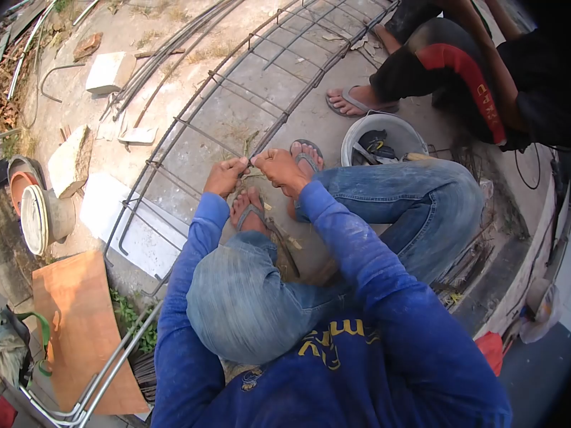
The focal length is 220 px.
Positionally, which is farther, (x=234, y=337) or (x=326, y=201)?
(x=326, y=201)

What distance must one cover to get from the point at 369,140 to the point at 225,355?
0.59m

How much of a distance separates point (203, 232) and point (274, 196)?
13.10 inches

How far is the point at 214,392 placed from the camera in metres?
0.21

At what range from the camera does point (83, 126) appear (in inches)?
20.21

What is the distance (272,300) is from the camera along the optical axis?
0.718ft

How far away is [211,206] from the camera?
41.2 centimetres

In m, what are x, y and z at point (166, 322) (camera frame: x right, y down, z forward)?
(-0.197, 0.182, 0.295)

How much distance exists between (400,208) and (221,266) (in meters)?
0.32

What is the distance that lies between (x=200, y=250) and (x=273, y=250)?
0.24m

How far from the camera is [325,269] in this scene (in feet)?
1.99

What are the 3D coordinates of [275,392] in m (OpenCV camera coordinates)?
(-0.006, 0.201, 0.188)

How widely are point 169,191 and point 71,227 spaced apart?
20.62 inches

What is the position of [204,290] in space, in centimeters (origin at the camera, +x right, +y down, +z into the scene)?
(-8.7, 8.4, 21.7)

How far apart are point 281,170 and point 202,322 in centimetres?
30.3

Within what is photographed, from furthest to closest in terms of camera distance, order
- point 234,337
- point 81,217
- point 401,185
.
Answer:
point 81,217 > point 401,185 > point 234,337

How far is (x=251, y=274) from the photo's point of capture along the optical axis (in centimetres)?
23.8

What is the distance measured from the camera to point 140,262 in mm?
591

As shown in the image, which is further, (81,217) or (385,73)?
(81,217)

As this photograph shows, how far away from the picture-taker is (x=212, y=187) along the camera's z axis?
424 mm

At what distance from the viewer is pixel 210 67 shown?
0.60 metres

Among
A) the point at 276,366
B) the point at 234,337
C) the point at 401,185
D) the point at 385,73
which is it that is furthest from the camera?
the point at 385,73

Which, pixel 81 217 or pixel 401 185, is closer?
pixel 401 185
